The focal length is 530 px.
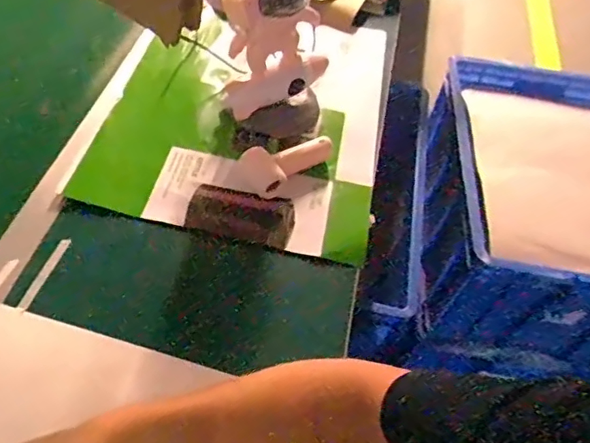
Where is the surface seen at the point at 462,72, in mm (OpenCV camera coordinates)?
(529, -475, 1763)

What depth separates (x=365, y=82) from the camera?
972 mm

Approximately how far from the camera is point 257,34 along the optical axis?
26.22 inches

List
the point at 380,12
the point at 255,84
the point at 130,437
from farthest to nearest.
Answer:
the point at 380,12 → the point at 255,84 → the point at 130,437

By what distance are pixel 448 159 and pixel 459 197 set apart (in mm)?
103

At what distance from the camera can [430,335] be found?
1162 mm

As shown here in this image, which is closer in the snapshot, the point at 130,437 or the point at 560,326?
the point at 130,437

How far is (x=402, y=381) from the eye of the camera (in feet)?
1.622

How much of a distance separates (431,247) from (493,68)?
94.5cm

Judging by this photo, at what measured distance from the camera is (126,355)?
20.45 inches

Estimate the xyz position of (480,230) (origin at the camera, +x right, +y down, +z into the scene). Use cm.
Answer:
(34.4, 1.5, 104.2)

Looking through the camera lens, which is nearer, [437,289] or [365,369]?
[365,369]

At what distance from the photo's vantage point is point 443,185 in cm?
107.9

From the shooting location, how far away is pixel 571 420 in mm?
437

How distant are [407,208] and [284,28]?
19.17 inches

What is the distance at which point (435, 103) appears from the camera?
1337 mm

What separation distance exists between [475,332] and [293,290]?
63.7 cm

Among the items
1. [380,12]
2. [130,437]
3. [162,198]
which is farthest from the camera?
[380,12]

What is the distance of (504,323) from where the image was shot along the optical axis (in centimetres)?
110.4

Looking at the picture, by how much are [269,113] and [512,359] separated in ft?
2.455

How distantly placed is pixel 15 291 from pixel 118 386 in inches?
6.17

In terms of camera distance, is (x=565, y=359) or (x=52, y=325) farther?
(x=565, y=359)

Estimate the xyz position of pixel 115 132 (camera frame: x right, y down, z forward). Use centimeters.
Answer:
(-24.3, -12.0, 70.0)
